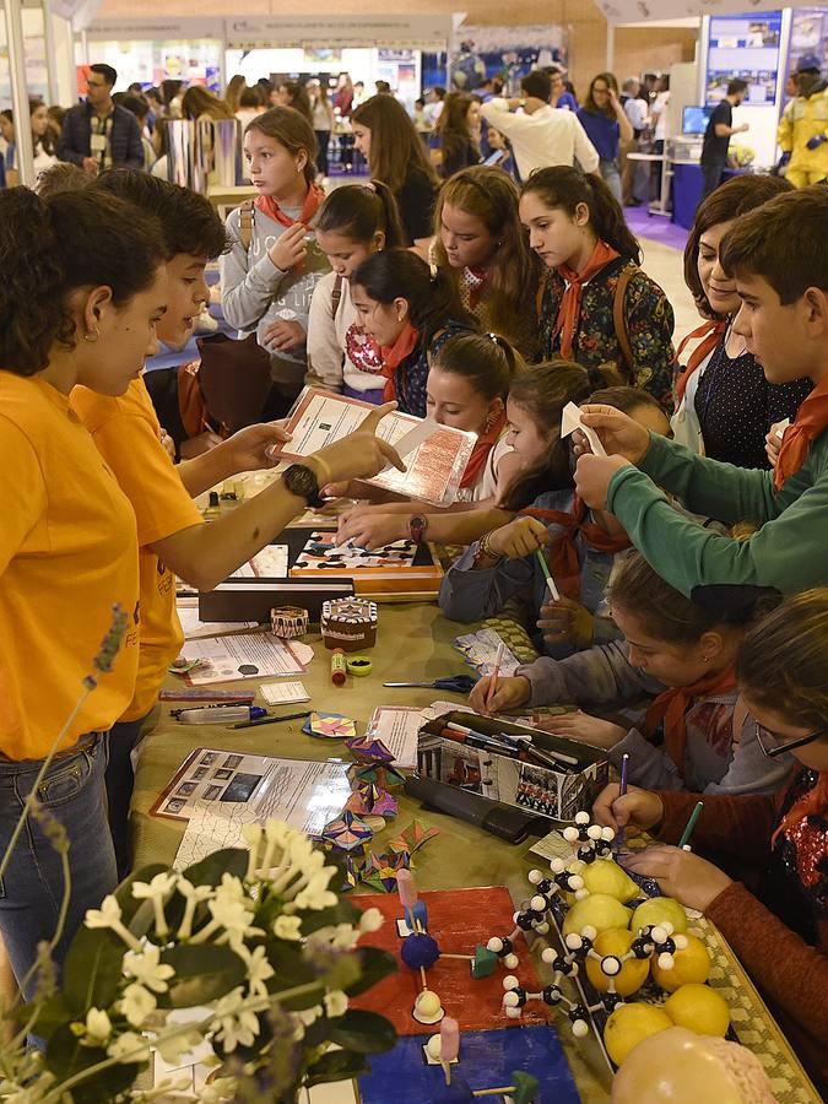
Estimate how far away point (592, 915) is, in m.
1.578
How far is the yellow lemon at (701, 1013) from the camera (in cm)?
143.5
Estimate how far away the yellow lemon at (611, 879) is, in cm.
164.6
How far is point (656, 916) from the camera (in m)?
1.570
